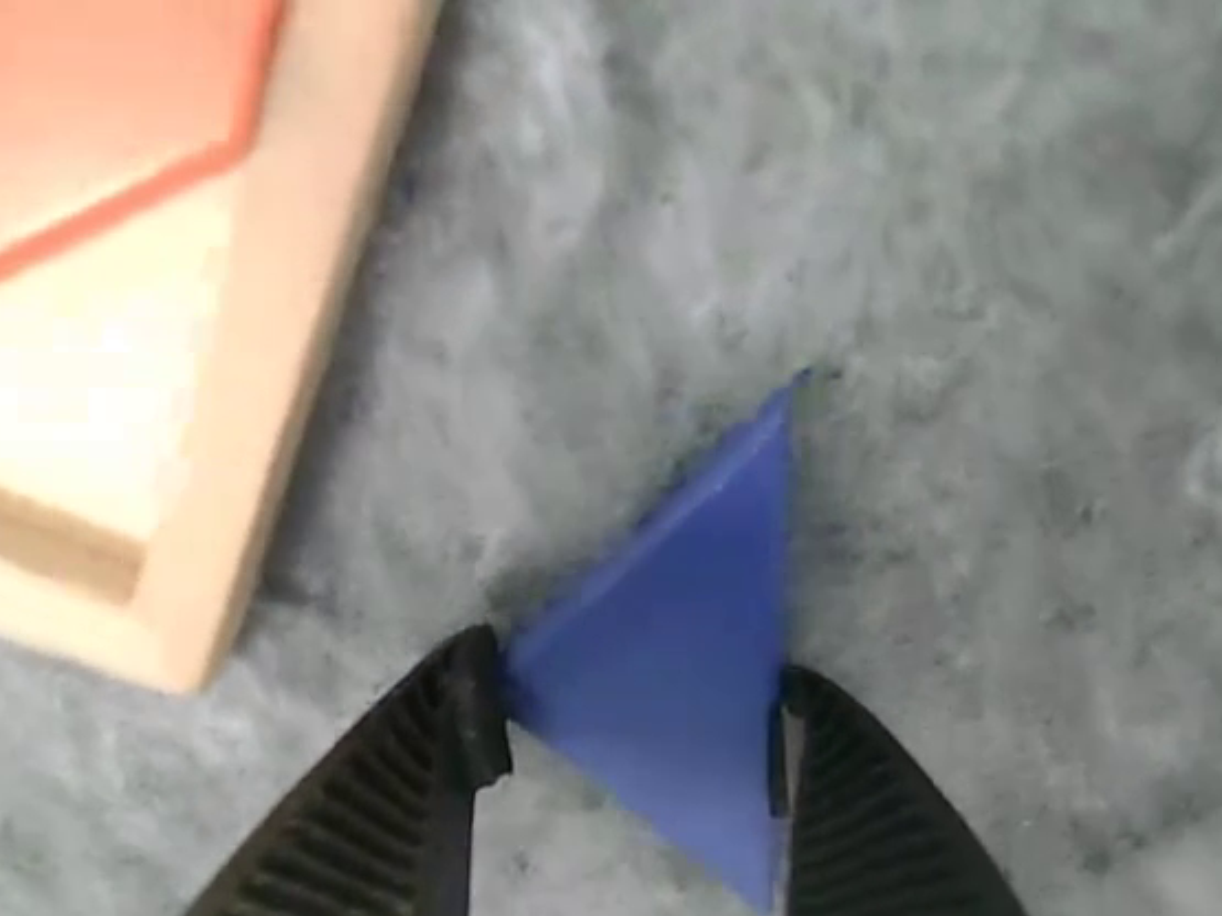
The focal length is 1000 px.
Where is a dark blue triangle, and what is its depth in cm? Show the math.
Location: (644, 672)
Edge pixels: (514, 640), (783, 648)
Apparent span = √((783 - 514)² + (648 - 640)²) = 269 px
Real span ≈ 3.1 cm
Distance from the camera = focal length × real span / apparent span = 1000 × 3.1 / 269 = 11.5 cm
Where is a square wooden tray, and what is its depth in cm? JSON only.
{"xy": [131, 379], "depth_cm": 10.6}
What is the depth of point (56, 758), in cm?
13.2
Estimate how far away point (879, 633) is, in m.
0.120
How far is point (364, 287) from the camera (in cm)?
10.5
